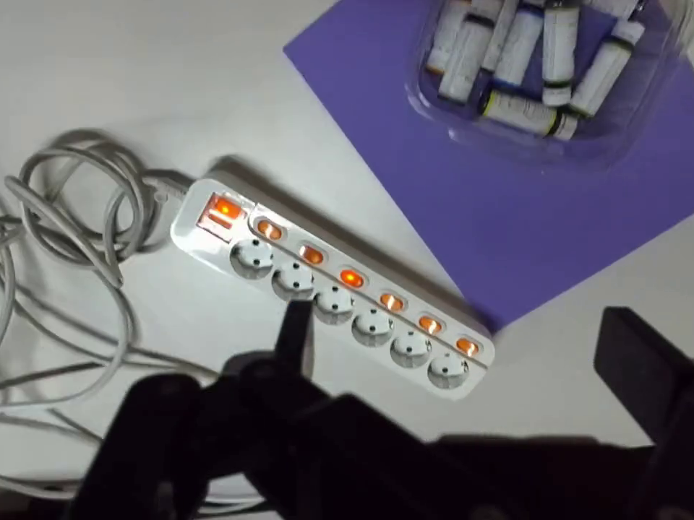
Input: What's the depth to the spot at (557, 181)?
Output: Close to 46.4 cm.
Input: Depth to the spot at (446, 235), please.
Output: Somewhere near 48.9 cm.
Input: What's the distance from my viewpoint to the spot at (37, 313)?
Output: Somewhere near 54.3 cm.
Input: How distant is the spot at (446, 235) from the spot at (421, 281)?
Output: 5.1 cm or so.
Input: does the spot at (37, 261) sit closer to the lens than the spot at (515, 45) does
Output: no
